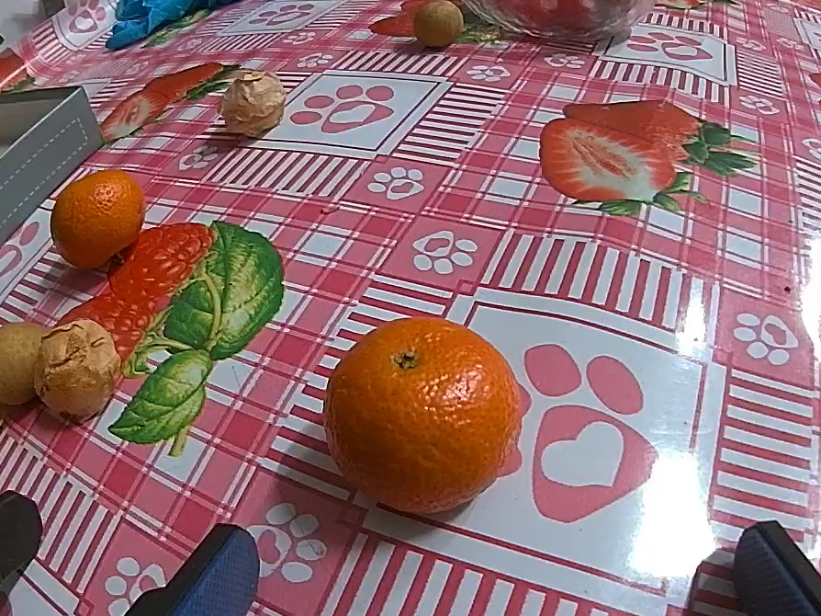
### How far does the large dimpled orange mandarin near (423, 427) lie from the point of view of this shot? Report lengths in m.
Approx. 0.097 m

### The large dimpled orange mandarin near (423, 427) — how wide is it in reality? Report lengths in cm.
Approx. 3.8 cm

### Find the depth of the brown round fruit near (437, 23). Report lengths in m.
Approx. 0.242 m

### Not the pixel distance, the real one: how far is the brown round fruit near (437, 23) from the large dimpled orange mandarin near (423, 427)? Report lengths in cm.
Approx. 23.3 cm

